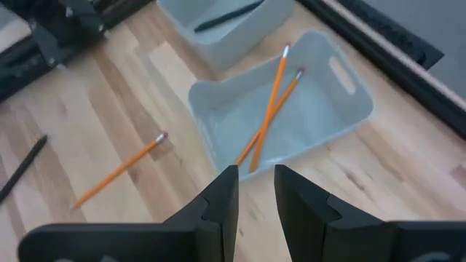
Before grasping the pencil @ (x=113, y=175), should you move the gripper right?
No.
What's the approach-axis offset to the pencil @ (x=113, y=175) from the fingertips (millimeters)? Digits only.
221
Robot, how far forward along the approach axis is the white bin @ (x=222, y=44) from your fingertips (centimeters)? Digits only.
25.6
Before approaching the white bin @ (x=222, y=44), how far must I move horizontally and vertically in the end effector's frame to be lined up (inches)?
left: 1.1, then up: 2.2
